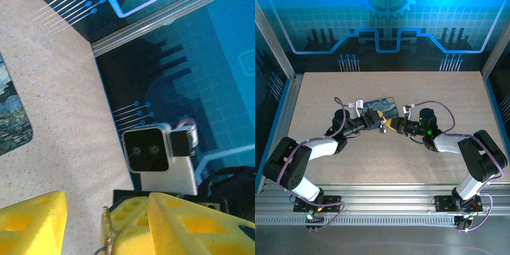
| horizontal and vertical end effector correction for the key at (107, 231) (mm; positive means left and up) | -1, -44 |
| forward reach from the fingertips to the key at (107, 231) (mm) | 18 |
